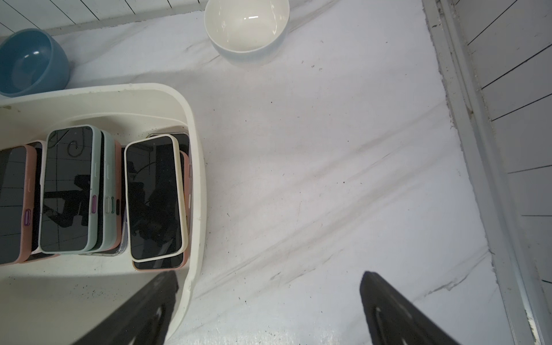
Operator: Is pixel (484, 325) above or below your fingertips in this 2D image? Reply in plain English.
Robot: In the 2D image, pixel (484, 325) is below the fingertips.
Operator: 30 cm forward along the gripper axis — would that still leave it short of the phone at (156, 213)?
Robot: No
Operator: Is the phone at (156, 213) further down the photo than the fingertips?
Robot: No.
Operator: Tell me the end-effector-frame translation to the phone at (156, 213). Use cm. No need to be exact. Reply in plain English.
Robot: The fingertips will meet the phone at (156, 213) after a gripper-frame move of 15 cm to the left, 7 cm down and 14 cm forward.
